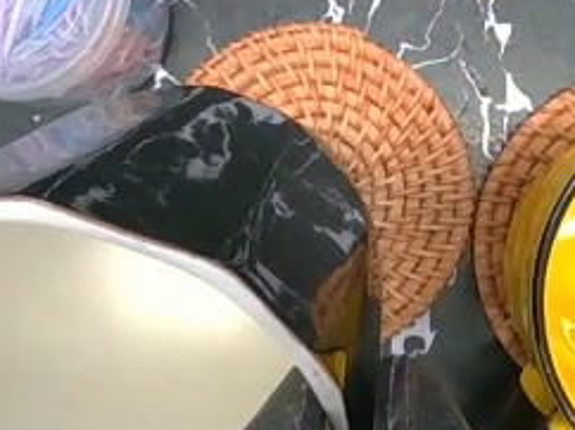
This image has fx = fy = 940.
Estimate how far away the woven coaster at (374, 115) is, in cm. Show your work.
True span ≈ 9.0 cm
Opposite edges: (268, 29), (453, 271)
Apparent span = √((453 − 268)² + (271 − 29)²) = 305 px
Distance from the camera = focal length × true span / apparent span = 940 × 9.0 / 305 = 27.7 cm
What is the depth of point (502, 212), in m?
0.280
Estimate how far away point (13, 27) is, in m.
0.234
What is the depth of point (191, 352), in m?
0.166
